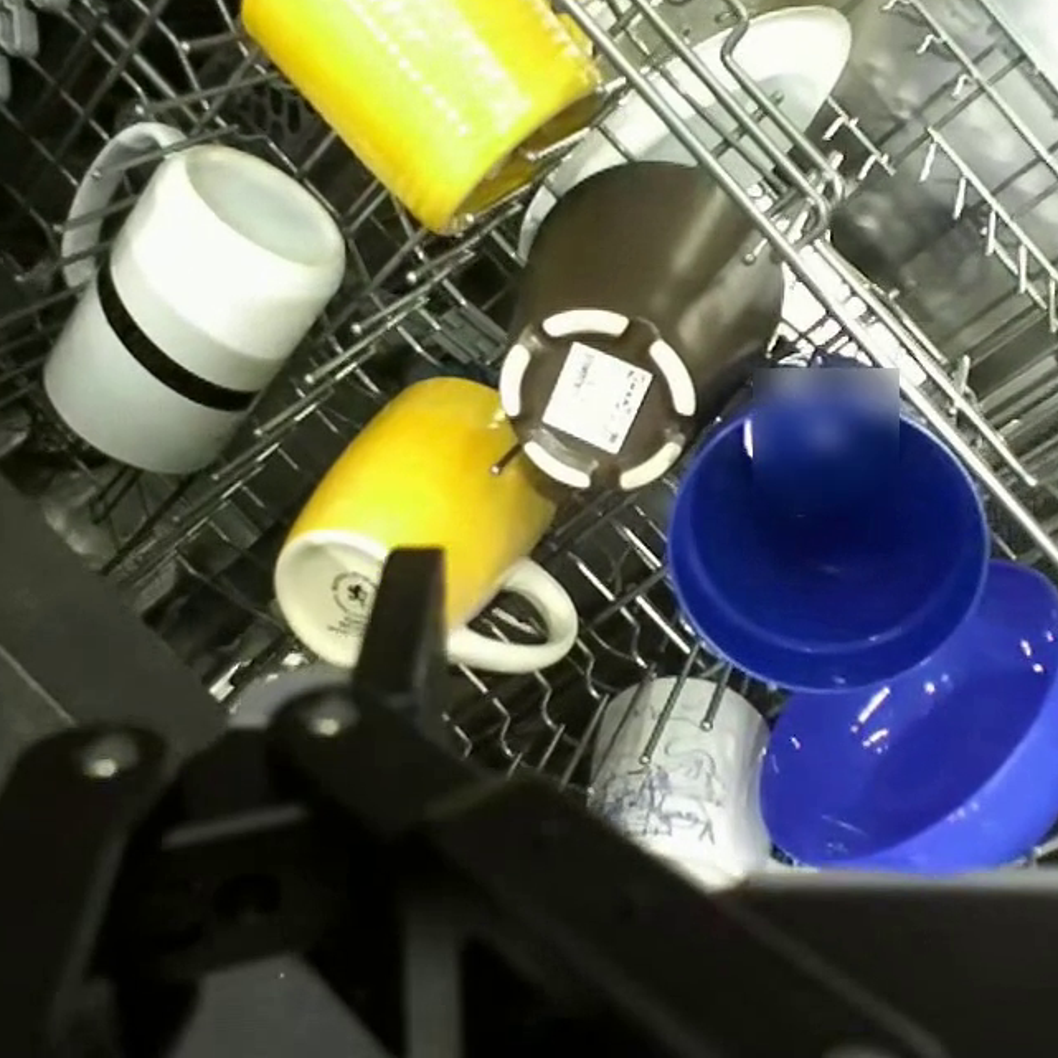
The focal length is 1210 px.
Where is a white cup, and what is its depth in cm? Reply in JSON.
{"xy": [208, 292], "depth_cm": 44.9}
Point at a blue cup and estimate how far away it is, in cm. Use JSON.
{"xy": [826, 524], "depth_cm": 46.2}
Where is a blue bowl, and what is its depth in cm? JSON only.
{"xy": [921, 766], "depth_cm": 42.6}
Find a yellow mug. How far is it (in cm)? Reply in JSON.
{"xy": [400, 20], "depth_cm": 37.6}
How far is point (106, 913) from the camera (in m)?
0.087
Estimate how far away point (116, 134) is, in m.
0.537
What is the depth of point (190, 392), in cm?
47.0
